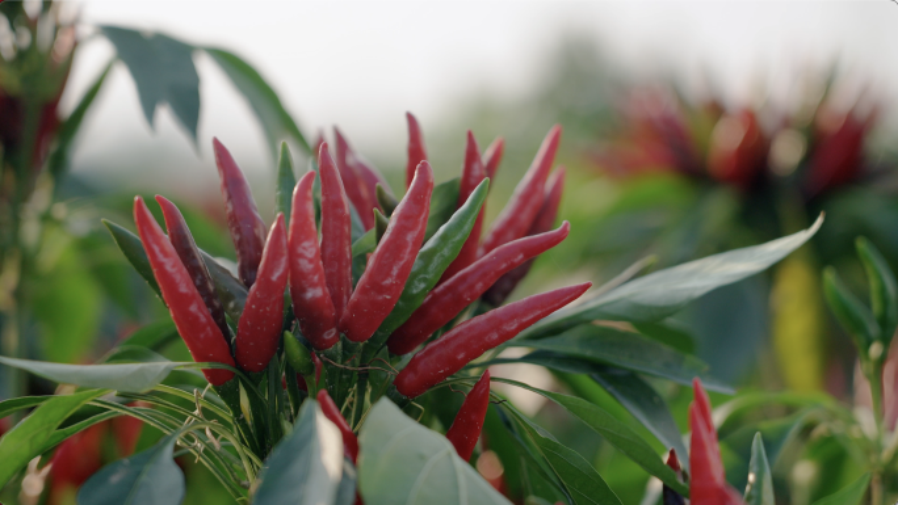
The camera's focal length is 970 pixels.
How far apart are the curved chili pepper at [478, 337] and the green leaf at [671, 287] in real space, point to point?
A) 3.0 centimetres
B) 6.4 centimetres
B)
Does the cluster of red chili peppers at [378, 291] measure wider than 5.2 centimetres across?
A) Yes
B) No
A)
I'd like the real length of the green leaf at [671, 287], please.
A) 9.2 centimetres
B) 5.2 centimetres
A)
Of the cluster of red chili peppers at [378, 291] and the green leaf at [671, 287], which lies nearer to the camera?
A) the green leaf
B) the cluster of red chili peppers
B)
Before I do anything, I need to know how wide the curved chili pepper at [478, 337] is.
0.9 centimetres
